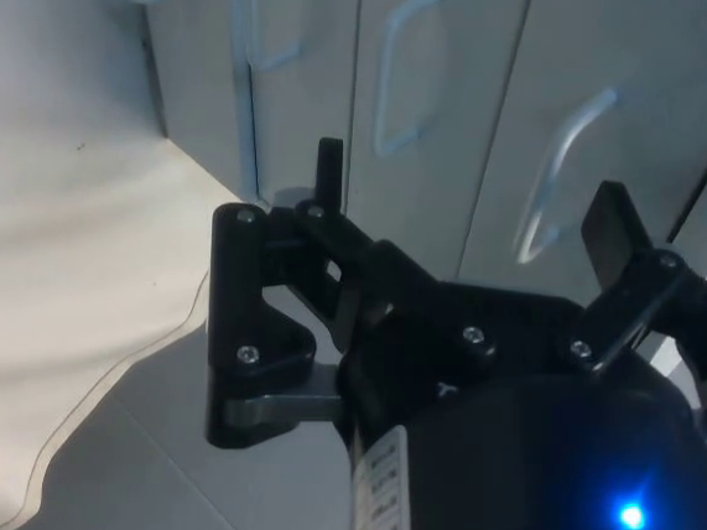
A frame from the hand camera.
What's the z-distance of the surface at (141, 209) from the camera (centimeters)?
55.4 centimeters or so.
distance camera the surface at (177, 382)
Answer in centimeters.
It's about 133.1 centimeters away.
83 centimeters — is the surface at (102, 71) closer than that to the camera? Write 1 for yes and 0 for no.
1
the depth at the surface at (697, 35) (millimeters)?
215 millimeters.
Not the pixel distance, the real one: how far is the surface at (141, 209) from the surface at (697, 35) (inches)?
Close to 16.6 inches.
